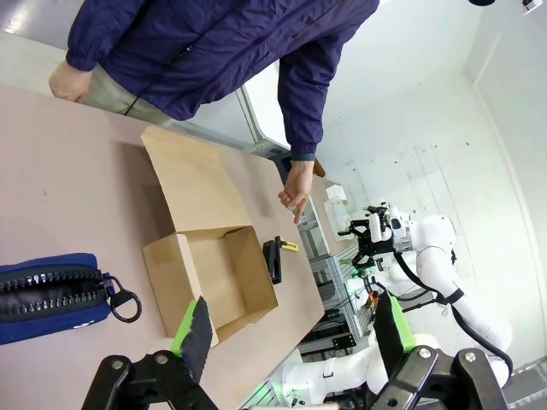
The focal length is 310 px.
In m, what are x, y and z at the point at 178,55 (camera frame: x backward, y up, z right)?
(-0.506, 0.287, -0.178)

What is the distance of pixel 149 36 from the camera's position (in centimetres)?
45.6

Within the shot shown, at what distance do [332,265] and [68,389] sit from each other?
1.776 meters

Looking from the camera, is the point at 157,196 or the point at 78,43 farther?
the point at 157,196

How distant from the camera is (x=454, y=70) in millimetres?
2773

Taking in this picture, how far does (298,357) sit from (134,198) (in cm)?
83.8

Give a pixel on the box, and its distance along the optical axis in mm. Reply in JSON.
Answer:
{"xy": [167, 273], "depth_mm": 453}

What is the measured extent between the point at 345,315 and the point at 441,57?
255.9cm

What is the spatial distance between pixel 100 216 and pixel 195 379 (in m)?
0.390

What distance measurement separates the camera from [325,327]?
2.168 m

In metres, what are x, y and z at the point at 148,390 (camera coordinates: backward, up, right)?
(-0.099, -0.070, -0.049)

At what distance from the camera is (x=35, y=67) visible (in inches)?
47.66

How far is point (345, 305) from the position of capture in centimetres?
185.7

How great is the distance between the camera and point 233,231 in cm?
65.8

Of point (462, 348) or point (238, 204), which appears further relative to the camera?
point (462, 348)

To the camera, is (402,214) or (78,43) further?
(402,214)

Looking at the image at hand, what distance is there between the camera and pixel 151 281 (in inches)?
18.48

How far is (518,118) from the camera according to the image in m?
2.271
